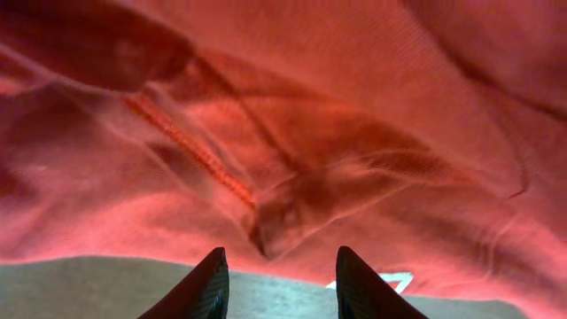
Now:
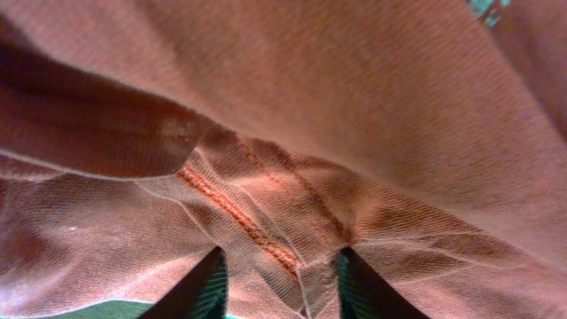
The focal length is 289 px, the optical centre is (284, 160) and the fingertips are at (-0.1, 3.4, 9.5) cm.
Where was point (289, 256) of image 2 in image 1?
[245, 188]
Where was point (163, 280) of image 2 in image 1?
[130, 226]
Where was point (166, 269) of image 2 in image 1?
[132, 213]
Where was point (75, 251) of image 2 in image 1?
[45, 193]
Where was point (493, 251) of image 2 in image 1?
[422, 166]
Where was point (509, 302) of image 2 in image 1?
[447, 224]
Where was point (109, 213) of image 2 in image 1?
[77, 154]
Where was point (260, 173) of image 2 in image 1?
[210, 103]
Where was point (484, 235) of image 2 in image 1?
[412, 151]
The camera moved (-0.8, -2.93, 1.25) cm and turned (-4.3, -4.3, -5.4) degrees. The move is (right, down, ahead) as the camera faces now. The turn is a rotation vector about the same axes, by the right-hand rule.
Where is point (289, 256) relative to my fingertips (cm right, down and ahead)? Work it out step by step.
In image 1: (245, 188)
Lens distortion: small
Corrected for the turn = (245, 188) rotated by (4.3, 4.3, 5.4) degrees = (266, 163)
Disparity in y = 163 - 256 = -93 px
Pixels from centre = 163 - 160 = 3 px
Depth = (focal length · move down - pixels from centre · move ahead) / disparity = (289 · (-2.93) - 3 · 1.25) / (-93) = (-846.77 - 3.75) / (-93) = -850.52 / (-93) = 9.1 cm
Right of the camera = (x - centre x) · depth / focal length = (289 - 284) · 9.1 / 289 = 0.2 cm
Down from the camera = (y - centre y) · depth / focal length = (256 - 160) · 9.1 / 289 = 3.0 cm
From the fingertips = (right, down, depth) - fingertips = (0.2, 3.0, 9.1) - (-0.1, 3.4, 9.5) = (0.3, -0.4, -0.4) cm
Would closing now pinch that exact spot? yes
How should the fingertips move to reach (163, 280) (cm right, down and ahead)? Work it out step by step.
In image 1: (130, 226)
Lens distortion: small
Corrected for the turn = (130, 226) rotated by (4.3, 4.3, 5.4) degrees = (154, 189)
Disparity in y = 189 - 280 = -91 px
Pixels from centre = 189 - 160 = 29 px
Depth = (focal length · move down - pixels from centre · move ahead) / disparity = (289 · (-2.93) - 29 · 1.25) / (-91) = (-846.77 - 36.25) / (-91) = -883.02 / (-91) = 9.7 cm
Right of the camera = (x - centre x) · depth / focal length = (163 - 284) · 9.7 / 289 = -4.1 cm
Down from the camera = (y - centre y) · depth / focal length = (280 - 160) · 9.7 / 289 = 4.0 cm
From the fingertips = (right, down, depth) - fingertips = (-4.1, 4.0, 9.7) - (-0.1, 3.4, 9.5) = (-4.0, 0.6, 0.2) cm
Would closing now pinch that exact spot? maybe
